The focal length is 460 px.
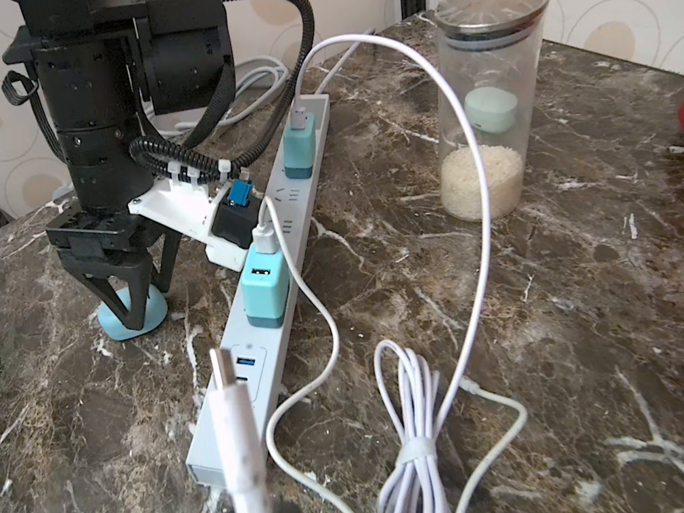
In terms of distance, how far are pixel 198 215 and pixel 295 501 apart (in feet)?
0.60

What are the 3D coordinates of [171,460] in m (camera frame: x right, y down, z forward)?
(-0.119, 0.132, 0.295)

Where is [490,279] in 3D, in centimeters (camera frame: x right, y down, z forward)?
(10.8, 1.7, 36.7)

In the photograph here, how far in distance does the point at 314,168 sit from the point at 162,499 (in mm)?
308

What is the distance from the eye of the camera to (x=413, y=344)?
1.103 ft

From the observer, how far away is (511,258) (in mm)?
380

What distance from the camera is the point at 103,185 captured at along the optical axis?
29.3 centimetres

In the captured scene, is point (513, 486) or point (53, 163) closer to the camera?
point (513, 486)

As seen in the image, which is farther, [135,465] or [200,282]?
[200,282]

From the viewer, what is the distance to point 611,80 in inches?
20.63

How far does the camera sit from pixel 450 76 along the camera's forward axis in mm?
343

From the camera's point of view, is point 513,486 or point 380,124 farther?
point 380,124

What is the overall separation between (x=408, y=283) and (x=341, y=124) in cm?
25.6

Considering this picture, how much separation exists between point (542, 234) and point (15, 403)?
456 millimetres

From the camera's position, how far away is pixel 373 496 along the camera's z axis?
26.8cm

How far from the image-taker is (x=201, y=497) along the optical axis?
276 millimetres

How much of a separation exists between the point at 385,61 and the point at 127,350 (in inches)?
19.60

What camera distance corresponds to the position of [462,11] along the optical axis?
0.32 meters

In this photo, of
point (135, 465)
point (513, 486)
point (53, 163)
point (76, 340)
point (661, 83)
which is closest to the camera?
point (513, 486)

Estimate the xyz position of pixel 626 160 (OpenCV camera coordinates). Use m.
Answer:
(0.235, -0.074, 0.437)

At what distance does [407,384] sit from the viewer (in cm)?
29.4

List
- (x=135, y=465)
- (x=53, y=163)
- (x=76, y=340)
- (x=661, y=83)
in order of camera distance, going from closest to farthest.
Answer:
1. (x=135, y=465)
2. (x=76, y=340)
3. (x=661, y=83)
4. (x=53, y=163)

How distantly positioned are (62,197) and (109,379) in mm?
334
